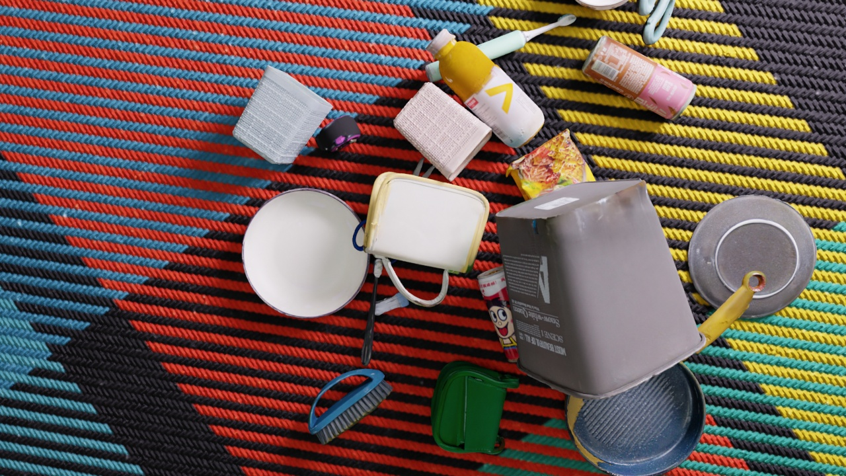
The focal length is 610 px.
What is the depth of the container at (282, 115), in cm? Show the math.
Edges: (302, 84), (255, 152)
Physical span across the line of sight ≈ 11.9 cm
Span in pixels = √((302 − 255)² + (152 − 84)²) = 83 px
Depth = focal length × physical span ÷ span in pixels = 610 × 11.9 ÷ 83 = 87.5 cm
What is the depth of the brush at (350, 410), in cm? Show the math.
Edges: (308, 429), (383, 374)
Physical span across the line of sight ≈ 14.0 cm
Span in pixels = √((383 − 308)² + (429 − 374)²) = 93 px
Depth = focal length × physical span ÷ span in pixels = 610 × 14.0 ÷ 93 = 91.8 cm
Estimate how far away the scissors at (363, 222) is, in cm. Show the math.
Edges: (431, 164), (355, 248)
Physical span across the line of sight ≈ 16.4 cm
Span in pixels = √((431 − 355)² + (248 − 164)²) = 113 px
Depth = focal length × physical span ÷ span in pixels = 610 × 16.4 ÷ 113 = 88.5 cm
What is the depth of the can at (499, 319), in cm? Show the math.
Edges: (493, 268), (510, 362)
Physical span across the line of sight ≈ 13.9 cm
Span in pixels = √((510 − 493)² + (362 − 268)²) = 96 px
Depth = focal length × physical span ÷ span in pixels = 610 × 13.9 ÷ 96 = 88.3 cm
